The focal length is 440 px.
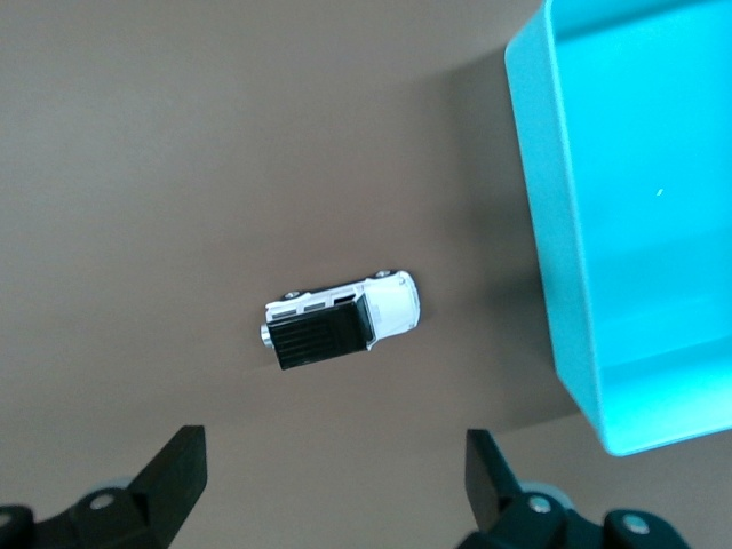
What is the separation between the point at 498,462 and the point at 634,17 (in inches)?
14.60

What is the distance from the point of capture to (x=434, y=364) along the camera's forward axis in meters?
0.413

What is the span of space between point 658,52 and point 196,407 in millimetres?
498

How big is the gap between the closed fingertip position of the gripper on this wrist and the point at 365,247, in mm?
233

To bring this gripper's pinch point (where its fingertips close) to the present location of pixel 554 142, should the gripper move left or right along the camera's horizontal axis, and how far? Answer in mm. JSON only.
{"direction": "right", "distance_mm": 130}

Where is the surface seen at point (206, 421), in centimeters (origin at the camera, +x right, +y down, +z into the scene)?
(-15.4, 13.8, 41.9)

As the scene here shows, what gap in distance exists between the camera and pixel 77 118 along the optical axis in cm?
34.3

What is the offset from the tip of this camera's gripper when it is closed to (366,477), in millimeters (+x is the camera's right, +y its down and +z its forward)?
(9, 142, 279)

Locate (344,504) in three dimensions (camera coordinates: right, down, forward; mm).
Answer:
(-24, 234, 451)

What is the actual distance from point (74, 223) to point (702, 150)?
20.82 inches

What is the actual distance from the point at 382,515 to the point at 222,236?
0.324 meters

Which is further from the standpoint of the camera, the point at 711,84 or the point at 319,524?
the point at 319,524

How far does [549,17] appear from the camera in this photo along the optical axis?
25.4 cm

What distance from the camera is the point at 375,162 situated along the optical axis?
0.362 meters

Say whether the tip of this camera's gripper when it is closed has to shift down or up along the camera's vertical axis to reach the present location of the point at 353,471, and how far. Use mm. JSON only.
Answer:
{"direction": "down", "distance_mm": 135}

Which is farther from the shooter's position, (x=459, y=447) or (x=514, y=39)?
(x=459, y=447)

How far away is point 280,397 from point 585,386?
26.3 cm

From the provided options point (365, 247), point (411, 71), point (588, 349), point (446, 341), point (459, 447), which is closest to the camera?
point (588, 349)

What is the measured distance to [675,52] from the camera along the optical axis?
34.7cm

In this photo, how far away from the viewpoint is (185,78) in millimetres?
339

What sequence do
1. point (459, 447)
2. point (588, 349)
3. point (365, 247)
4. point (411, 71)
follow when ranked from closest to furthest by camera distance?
point (588, 349) < point (411, 71) < point (365, 247) < point (459, 447)

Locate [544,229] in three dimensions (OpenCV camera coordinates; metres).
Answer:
(0.138, -0.037, 0.346)

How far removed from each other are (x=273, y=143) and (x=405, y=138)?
10.6 centimetres

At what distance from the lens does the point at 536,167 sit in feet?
1.081

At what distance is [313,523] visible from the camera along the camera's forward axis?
17.93 inches

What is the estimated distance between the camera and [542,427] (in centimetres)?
43.5

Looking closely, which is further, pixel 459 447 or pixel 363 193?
pixel 459 447
